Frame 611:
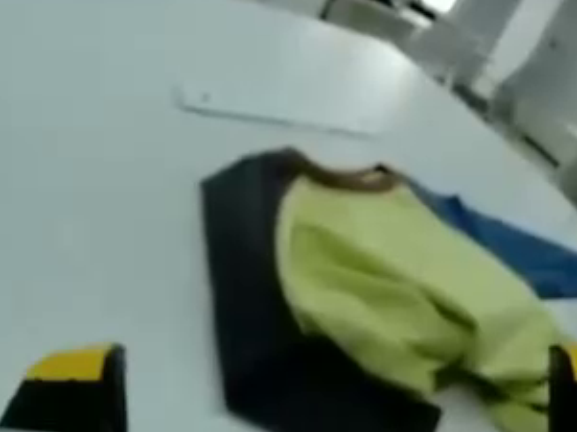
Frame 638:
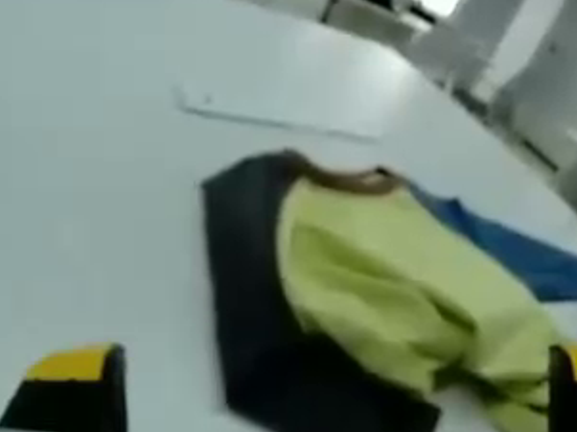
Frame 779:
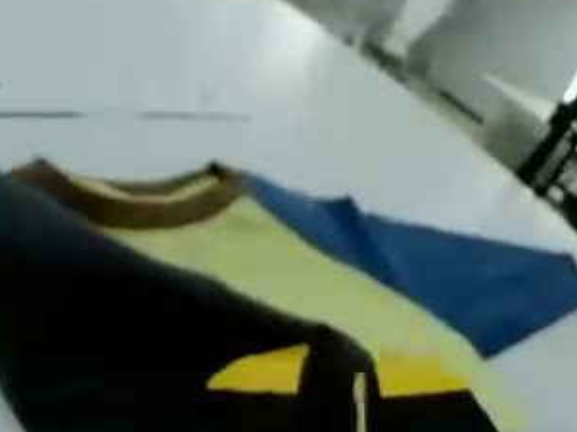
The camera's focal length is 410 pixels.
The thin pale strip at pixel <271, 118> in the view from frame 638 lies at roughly 46.7 centimeters from the camera.
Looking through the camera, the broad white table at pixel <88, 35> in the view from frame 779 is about 38.5 centimeters away.
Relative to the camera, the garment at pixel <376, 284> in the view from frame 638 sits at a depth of 25.3 centimeters.
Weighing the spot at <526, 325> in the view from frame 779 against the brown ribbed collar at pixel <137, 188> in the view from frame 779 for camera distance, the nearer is the brown ribbed collar at pixel <137, 188> in the view from frame 779.
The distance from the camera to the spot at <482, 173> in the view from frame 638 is 61.2 centimeters.
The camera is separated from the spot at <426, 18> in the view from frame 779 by 360.7 centimeters.
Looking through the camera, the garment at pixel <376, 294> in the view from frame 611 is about 24.8 centimeters away.
